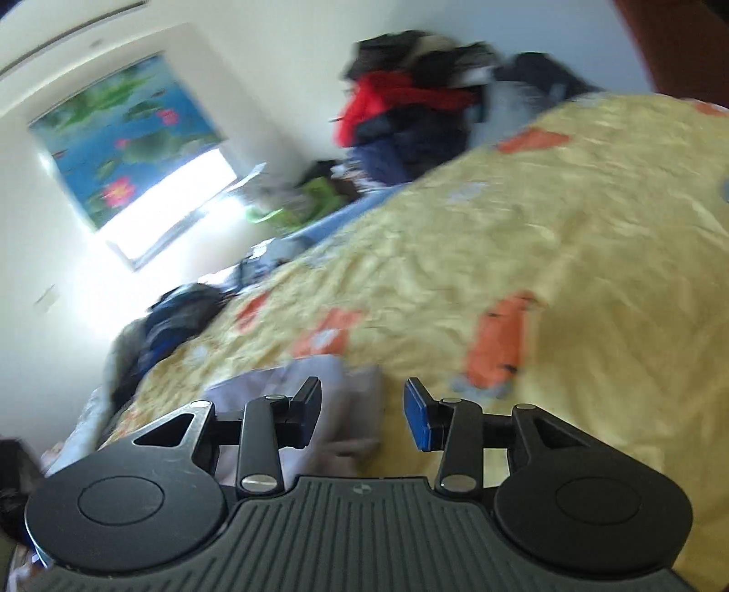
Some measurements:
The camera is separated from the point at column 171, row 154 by 206.4 centimeters.
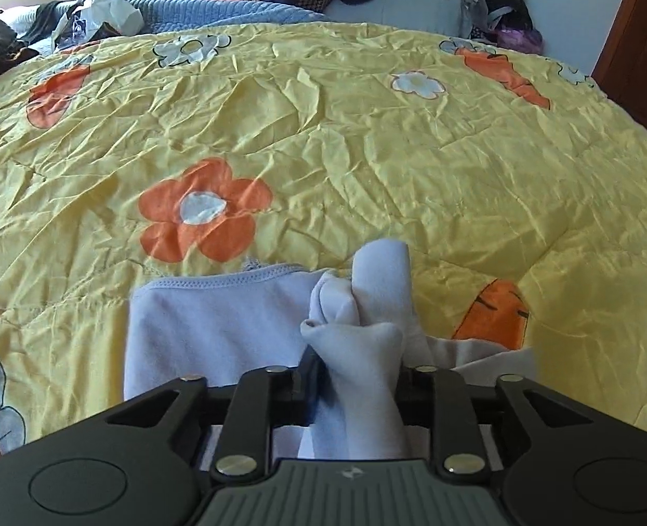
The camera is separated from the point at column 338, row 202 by 27.4 centimeters.
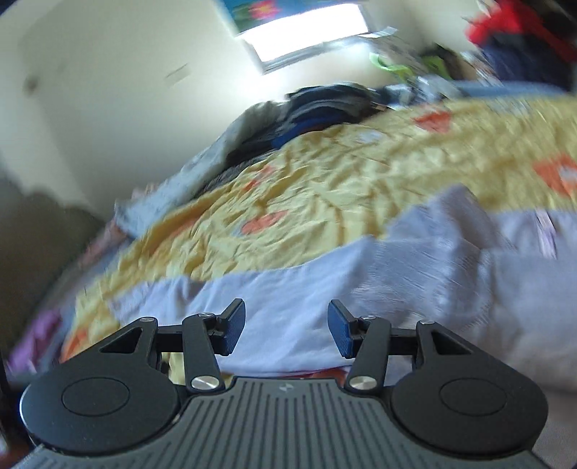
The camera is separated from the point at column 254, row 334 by 22.1 centimeters.
